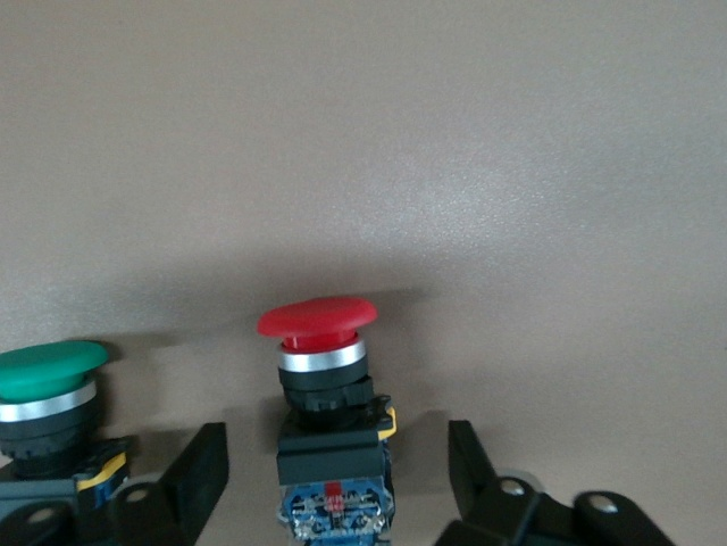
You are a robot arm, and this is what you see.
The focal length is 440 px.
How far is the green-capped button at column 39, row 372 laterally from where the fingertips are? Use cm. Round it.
10 to the left

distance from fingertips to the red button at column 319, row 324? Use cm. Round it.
5

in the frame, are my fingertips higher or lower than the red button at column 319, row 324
lower

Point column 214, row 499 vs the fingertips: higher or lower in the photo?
lower

